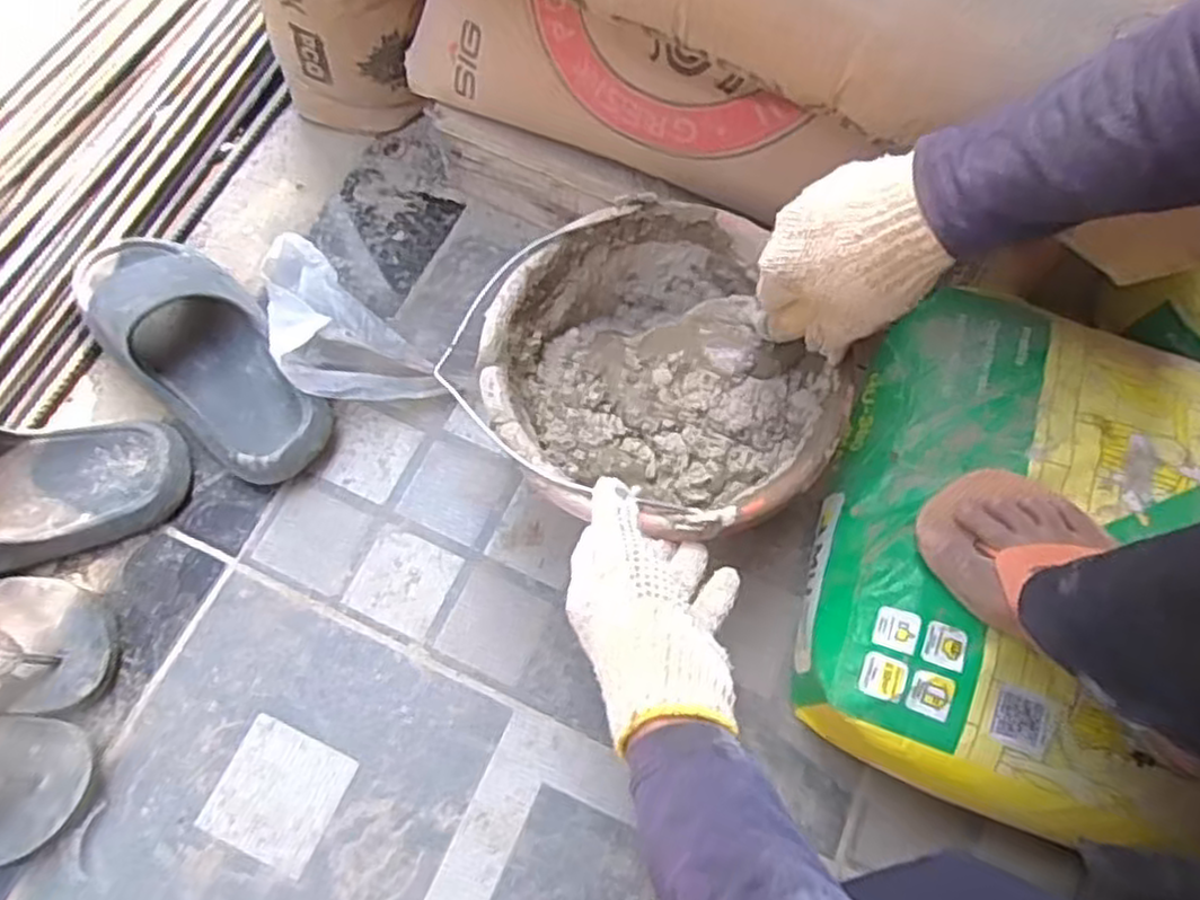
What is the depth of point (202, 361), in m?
0.628
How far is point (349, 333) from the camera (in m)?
0.652
